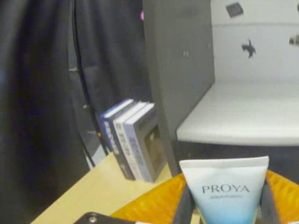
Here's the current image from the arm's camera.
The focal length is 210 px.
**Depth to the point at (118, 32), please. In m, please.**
~0.712 m

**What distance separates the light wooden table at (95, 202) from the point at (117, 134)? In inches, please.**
~10.0 in

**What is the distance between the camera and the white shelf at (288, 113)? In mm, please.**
~261 mm

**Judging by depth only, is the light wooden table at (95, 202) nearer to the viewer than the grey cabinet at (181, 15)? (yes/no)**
no

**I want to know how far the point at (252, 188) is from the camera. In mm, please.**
~110 mm

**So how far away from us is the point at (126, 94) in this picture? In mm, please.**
~813 mm

